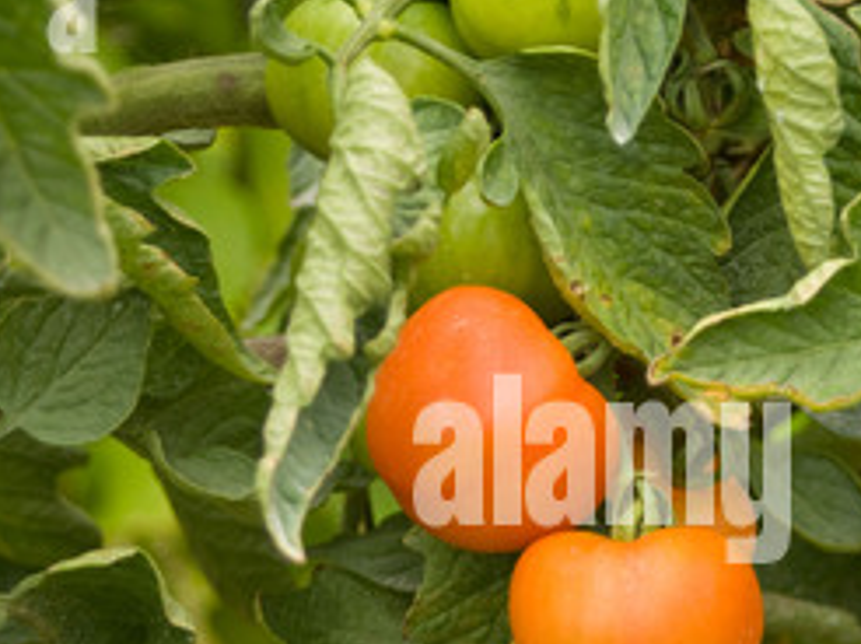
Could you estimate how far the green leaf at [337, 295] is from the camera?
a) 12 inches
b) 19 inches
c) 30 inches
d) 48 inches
c

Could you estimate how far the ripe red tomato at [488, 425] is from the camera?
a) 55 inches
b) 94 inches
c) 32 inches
c

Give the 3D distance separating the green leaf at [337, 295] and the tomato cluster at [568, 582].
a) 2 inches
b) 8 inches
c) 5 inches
c

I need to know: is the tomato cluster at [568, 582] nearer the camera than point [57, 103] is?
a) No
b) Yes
a

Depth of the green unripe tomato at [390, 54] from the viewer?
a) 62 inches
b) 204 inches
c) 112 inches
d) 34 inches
d

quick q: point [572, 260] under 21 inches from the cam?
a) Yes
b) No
b

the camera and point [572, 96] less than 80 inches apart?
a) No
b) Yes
b

